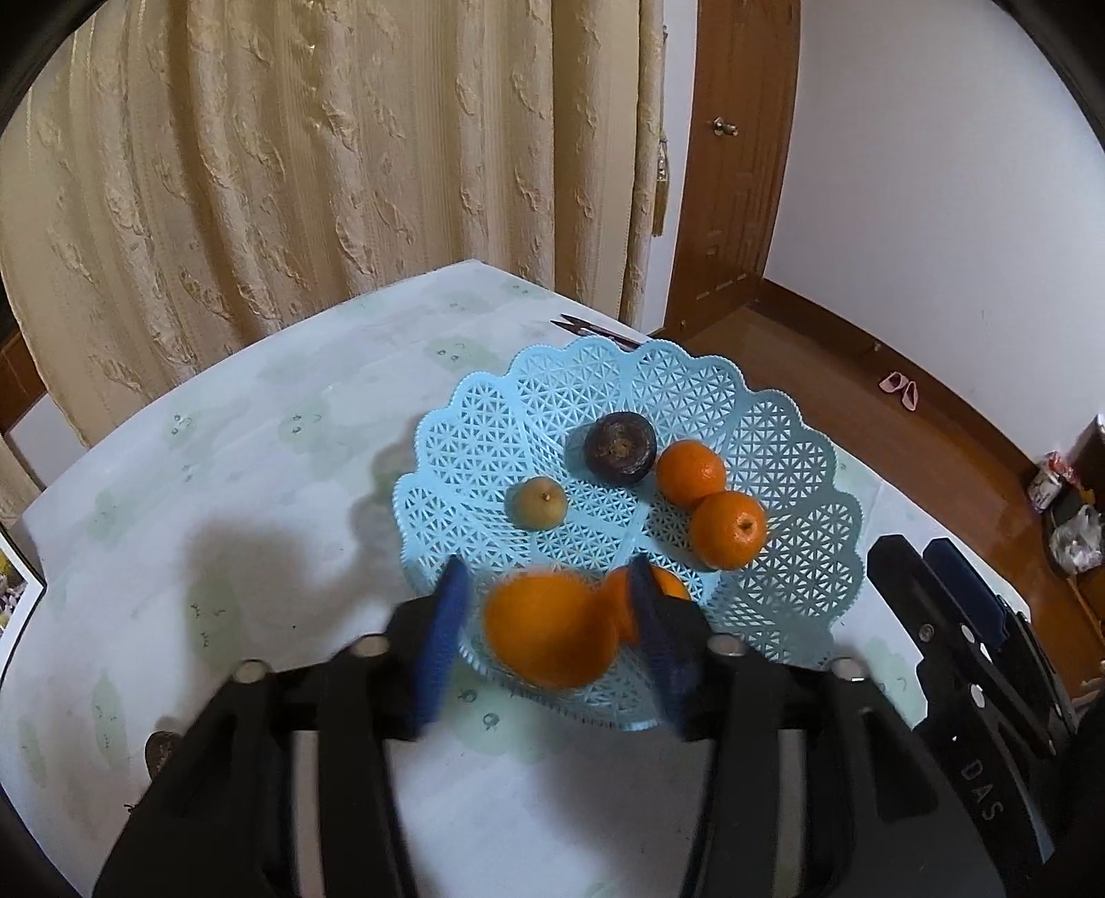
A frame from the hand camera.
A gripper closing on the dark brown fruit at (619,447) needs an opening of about 0.04 m.
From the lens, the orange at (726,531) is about 0.18 m away.
